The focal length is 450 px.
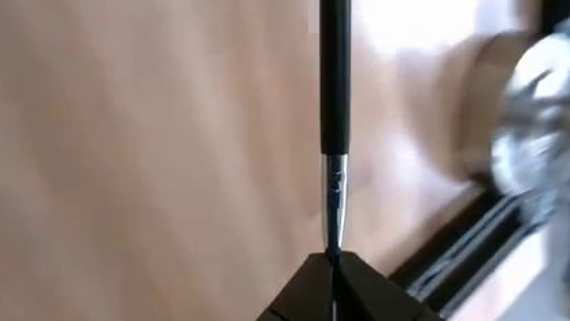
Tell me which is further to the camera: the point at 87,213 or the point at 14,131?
the point at 87,213

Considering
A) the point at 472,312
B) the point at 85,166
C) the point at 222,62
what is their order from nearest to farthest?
the point at 85,166 < the point at 222,62 < the point at 472,312

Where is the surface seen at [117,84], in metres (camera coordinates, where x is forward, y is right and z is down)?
(0.193, -0.071, -0.032)

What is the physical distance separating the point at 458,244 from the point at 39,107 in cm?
33.9

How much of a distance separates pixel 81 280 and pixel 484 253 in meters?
0.361

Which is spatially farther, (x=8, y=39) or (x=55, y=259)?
(x=55, y=259)

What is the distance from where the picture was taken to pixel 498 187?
14.52 inches

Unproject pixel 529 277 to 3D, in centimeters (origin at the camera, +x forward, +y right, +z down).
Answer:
(55.1, 31.5, 15.1)

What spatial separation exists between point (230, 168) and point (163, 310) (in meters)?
0.084

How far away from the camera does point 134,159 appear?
20.5cm

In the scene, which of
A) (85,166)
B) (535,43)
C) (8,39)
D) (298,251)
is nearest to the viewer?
(8,39)

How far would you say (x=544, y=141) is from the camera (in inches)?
13.45

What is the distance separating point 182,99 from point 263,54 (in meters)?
0.051

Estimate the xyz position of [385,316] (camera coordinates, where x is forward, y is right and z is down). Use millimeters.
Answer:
(69, 16, 25)

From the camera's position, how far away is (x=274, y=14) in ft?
0.766

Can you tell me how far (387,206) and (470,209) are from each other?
0.417ft

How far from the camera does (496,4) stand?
358mm

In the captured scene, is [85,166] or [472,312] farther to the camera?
[472,312]

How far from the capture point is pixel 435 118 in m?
0.346

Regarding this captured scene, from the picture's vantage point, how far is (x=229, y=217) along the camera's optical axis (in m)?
0.245

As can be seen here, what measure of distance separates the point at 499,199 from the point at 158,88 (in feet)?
1.122

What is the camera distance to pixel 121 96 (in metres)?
0.195

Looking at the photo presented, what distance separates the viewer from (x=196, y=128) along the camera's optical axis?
0.220 meters
